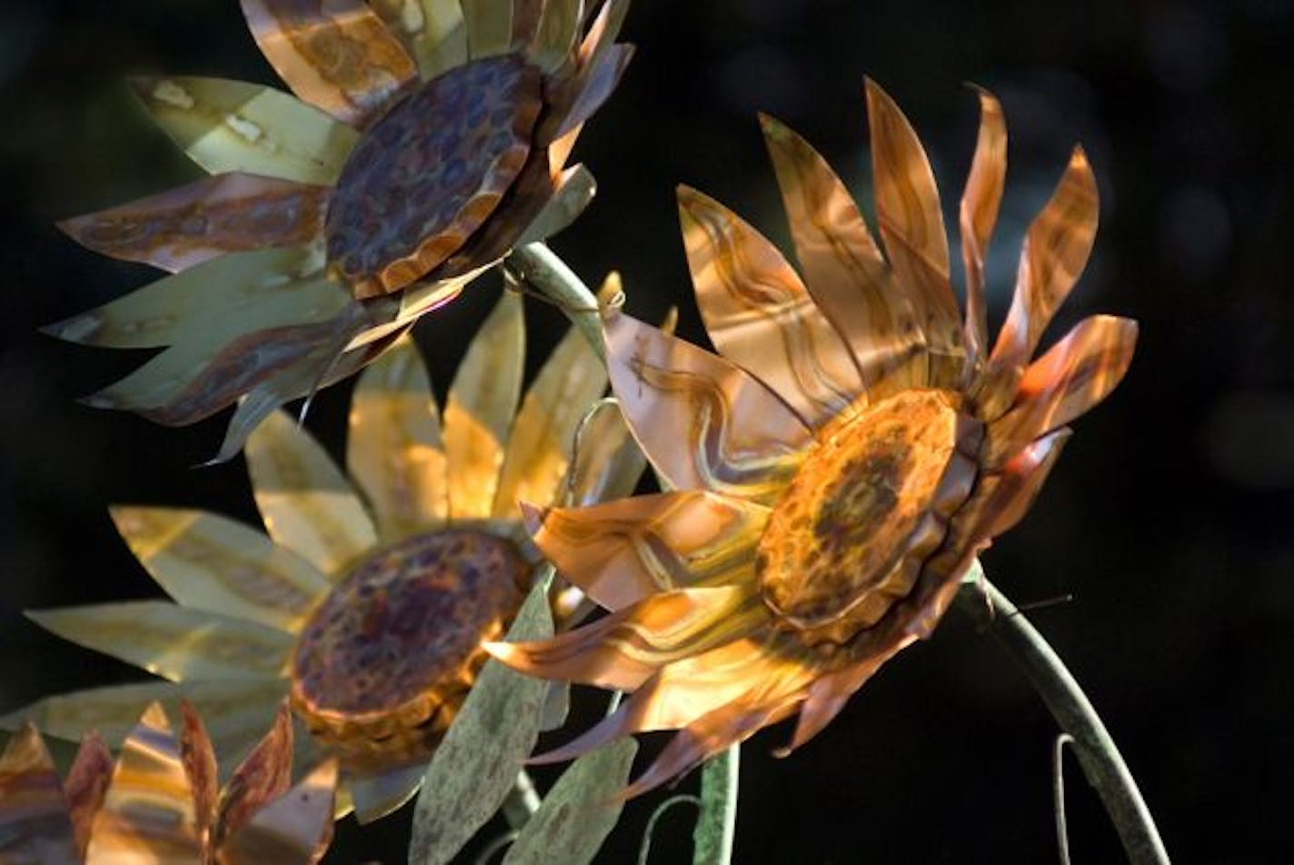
Operator: Any idea how far the surface at (742, 519) is from the flower center disc at (864, 515)?
1: 0.5ft
2: 0.2ft
Robot: 2
Operator: does the flower stalk at (1069, 715) exceed 9.5ft in distance from the camera
1: No
2: Yes
Robot: 1
Operator: What is the distance between the camera and the golden petal at (915, 232)?
1: 5.2ft
2: 2.8ft
Robot: 1
Operator: If I'm looking through this camera, how far away is the metal sunflower sculpture at (818, 443)?
1: 5.4ft
2: 3.7ft
Robot: 1
Operator: Report the depth value at the surface at (347, 720).
1: 12.8ft
2: 6.0ft
Robot: 2
Operator: From where this photo was taken, how far away is the elongated leaf at (482, 748)?
1: 5.3ft
2: 13.4ft
3: 8.4ft
4: 21.2ft
Robot: 1
Operator: Camera distance of the surface at (936, 419)?
1: 5.2ft
2: 8.6ft
Robot: 1
Operator: Could you work out the distance between the golden petal at (915, 232) and the elongated leaf at (482, 748)?
1: 0.8ft
2: 0.2ft
3: 1.7ft
4: 0.4ft
Robot: 1
